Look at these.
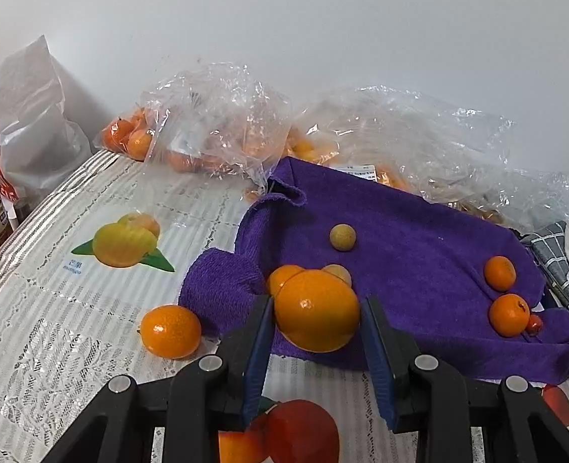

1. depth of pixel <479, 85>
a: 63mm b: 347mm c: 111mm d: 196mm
b
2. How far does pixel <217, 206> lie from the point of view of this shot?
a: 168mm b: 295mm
b
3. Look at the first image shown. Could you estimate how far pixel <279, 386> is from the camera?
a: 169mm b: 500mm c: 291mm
a
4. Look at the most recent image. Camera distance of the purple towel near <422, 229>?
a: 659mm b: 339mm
b
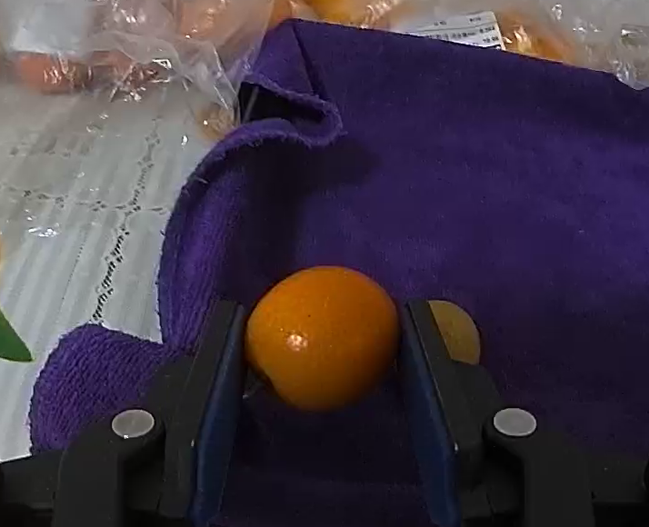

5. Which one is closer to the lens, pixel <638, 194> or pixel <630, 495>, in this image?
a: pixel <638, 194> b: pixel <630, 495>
b
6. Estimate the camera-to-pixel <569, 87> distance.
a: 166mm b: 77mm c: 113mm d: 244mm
d
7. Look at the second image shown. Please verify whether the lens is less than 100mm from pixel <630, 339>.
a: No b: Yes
a
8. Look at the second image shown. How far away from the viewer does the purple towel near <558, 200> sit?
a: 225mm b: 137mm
a
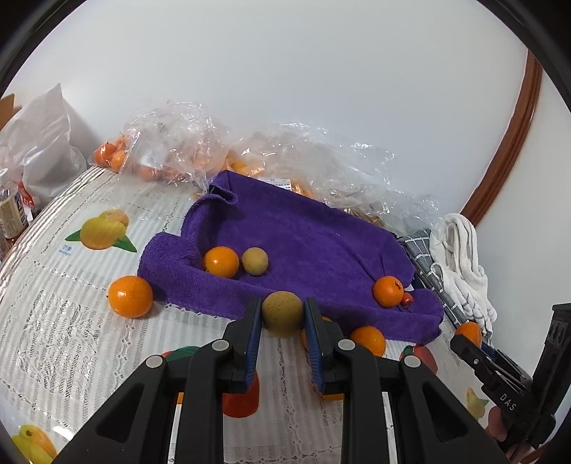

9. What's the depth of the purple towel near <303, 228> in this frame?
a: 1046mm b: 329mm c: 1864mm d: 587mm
b
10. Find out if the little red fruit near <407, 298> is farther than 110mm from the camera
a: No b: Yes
b
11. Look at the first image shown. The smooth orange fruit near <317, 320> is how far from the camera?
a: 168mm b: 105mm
b
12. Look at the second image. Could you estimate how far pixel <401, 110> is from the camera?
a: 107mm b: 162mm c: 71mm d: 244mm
d
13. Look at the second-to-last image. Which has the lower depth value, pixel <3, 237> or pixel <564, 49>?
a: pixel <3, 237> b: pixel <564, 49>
a
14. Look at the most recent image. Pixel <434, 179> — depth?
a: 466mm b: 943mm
a
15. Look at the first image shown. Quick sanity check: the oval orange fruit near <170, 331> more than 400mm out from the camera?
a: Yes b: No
b
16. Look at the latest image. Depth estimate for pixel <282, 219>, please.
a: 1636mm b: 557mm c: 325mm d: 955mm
c
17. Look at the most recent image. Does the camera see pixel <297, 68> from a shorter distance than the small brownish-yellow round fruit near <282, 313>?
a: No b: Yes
a
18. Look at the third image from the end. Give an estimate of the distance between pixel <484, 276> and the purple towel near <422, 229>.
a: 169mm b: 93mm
b
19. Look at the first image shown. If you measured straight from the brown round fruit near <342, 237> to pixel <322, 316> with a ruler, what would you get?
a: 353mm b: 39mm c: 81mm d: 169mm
d
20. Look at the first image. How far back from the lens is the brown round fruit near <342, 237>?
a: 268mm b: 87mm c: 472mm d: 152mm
a
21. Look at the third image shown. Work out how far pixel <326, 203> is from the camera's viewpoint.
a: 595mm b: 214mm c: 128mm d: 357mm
d
